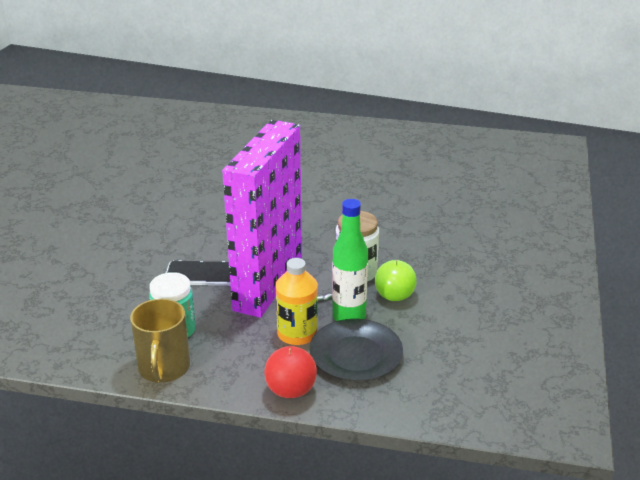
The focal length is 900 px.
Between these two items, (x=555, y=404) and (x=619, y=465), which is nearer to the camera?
(x=555, y=404)

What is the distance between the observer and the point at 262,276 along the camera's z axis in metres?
1.552

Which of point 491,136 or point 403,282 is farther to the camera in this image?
point 491,136

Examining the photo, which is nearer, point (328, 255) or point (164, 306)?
point (164, 306)

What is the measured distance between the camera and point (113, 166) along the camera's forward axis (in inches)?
80.57

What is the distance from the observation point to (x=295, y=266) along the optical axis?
57.75 inches

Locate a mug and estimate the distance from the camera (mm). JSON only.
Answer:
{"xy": [163, 346], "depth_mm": 1408}

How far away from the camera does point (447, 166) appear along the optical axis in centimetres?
204.5

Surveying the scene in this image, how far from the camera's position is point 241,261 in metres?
1.532

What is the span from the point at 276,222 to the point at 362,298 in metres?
0.200

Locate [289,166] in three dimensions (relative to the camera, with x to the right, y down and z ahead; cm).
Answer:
(-5.3, -12.9, 156.9)

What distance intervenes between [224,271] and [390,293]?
1.059 feet

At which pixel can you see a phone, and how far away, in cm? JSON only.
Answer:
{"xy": [202, 272], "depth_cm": 168.8}

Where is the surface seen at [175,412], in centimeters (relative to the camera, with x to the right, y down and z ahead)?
(-22.9, 27.3, 141.9)

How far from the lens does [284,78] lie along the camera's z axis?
13.456ft

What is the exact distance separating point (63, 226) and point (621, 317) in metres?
1.678

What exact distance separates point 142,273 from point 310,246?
33.1cm

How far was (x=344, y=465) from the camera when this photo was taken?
219.9 cm

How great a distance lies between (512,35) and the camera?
364.7 centimetres
